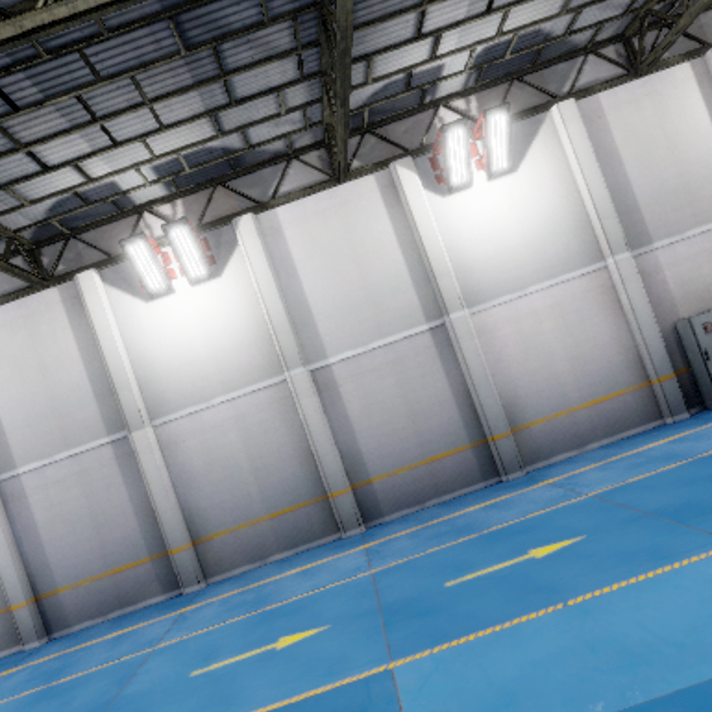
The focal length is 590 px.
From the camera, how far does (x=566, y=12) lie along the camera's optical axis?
13.2 m

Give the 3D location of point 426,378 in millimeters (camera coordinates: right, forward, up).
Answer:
(1644, 14243, -589)

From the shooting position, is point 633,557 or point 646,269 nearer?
point 633,557

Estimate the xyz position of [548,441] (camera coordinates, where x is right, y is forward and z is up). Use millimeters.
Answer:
(4537, 14178, -2081)

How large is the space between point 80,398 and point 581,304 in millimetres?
12231

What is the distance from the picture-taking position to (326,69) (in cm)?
1168

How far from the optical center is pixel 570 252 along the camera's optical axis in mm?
14682

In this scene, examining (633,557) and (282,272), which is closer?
(633,557)

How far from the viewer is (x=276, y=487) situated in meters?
13.8

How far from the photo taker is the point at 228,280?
1433cm

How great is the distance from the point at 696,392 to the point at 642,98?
717cm

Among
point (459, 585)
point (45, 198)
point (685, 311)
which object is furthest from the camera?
point (685, 311)

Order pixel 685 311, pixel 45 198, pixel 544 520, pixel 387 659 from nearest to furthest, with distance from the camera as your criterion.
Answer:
1. pixel 387 659
2. pixel 544 520
3. pixel 45 198
4. pixel 685 311

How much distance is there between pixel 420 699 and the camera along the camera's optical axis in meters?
5.30

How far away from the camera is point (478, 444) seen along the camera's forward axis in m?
14.1

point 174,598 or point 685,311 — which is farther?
point 685,311

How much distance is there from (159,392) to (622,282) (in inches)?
444

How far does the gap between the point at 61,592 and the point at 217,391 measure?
608 cm

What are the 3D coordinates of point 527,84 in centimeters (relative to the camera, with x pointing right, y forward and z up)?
(410, 1510, 648)

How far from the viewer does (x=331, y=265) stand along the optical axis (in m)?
14.5

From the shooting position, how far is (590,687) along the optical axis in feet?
15.4

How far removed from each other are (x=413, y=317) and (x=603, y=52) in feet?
26.0

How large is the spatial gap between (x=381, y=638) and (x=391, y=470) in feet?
23.1
